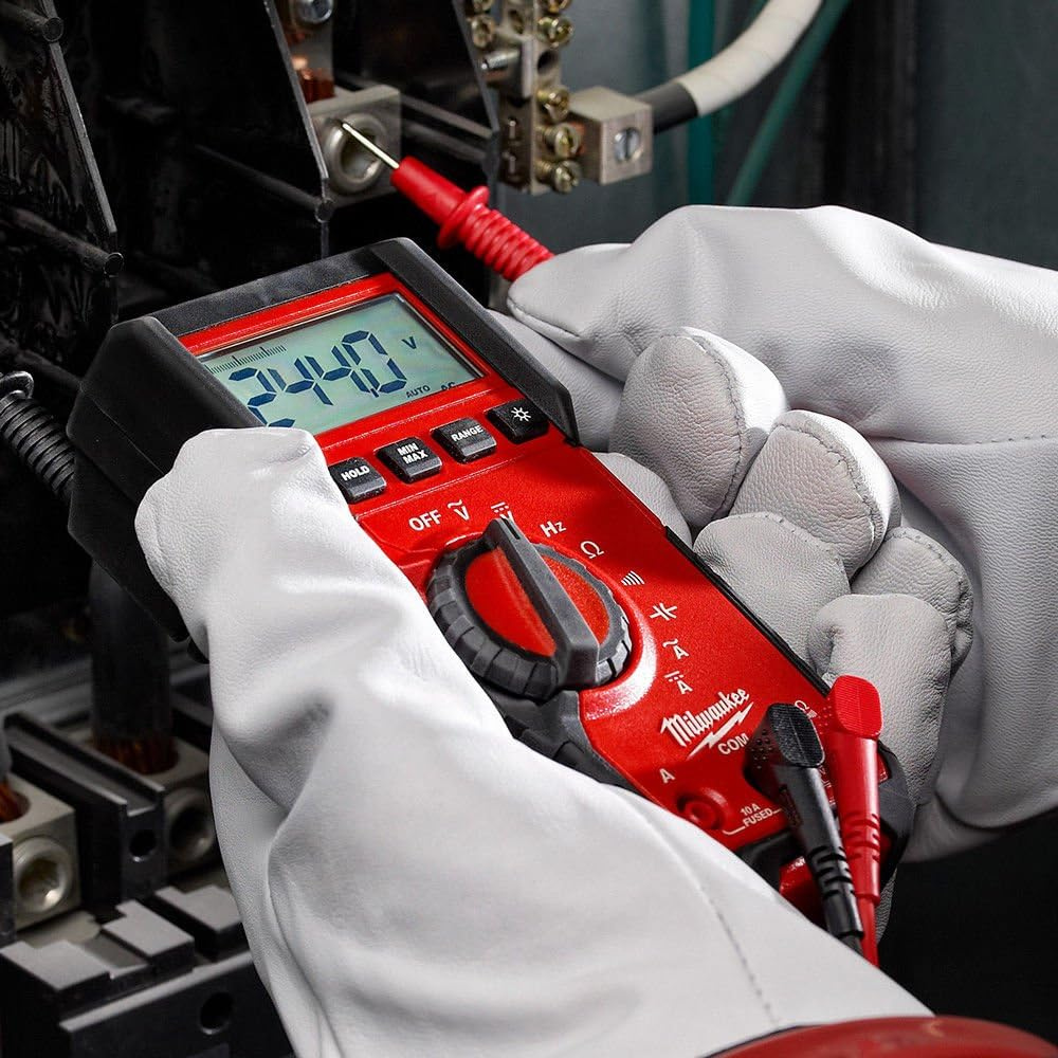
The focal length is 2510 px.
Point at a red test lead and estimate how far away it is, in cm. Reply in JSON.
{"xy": [857, 790], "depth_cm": 50.2}
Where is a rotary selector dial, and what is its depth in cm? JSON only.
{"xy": [528, 616], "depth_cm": 53.2}
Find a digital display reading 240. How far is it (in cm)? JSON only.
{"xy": [341, 366], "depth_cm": 60.1}
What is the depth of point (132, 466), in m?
0.571
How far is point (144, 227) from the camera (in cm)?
79.3
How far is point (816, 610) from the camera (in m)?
0.577
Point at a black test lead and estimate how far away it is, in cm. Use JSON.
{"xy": [805, 810], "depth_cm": 49.8}
